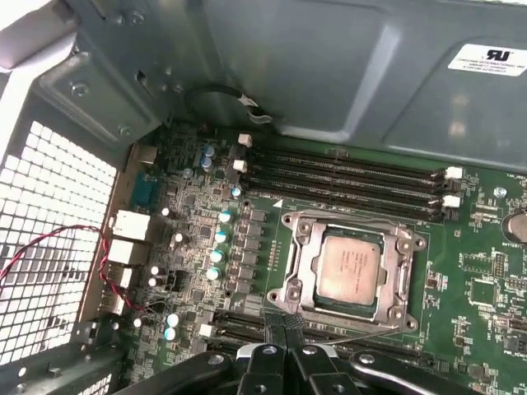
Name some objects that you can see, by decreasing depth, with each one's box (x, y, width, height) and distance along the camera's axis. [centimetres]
- cylindrical capacitor: [183, 168, 11, 11], 25.0 cm
- cylindrical capacitor: [203, 145, 13, 14], 24.6 cm
- cylindrical capacitor: [201, 157, 12, 15], 24.4 cm
- cylindrical capacitor: [231, 187, 11, 12], 23.8 cm
- black RAM slot: [250, 171, 192, 37], 23.6 cm
- cylindrical capacitor: [218, 211, 14, 12], 23.5 cm
- cylindrical capacitor: [161, 207, 16, 12], 23.4 cm
- cylindrical capacitor: [215, 231, 12, 13], 23.2 cm
- cylindrical capacitor: [175, 232, 14, 12], 23.0 cm
- metal CPU socket bracket: [267, 210, 160, 122], 23.0 cm
- black RAM slot: [244, 182, 199, 40], 23.0 cm
- cylindrical capacitor: [209, 249, 15, 14], 23.0 cm
- cylindrical capacitor: [206, 267, 16, 14], 22.7 cm
- cylindrical capacitor: [148, 276, 18, 11], 22.4 cm
- cylindrical capacitor: [166, 314, 14, 14], 22.2 cm
- green motherboard: [125, 125, 402, 270], 22.1 cm
- cylindrical capacitor: [164, 328, 12, 14], 22.1 cm
- cylindrical capacitor: [133, 316, 19, 12], 22.0 cm
- red wire: [0, 225, 145, 85], 15.0 cm

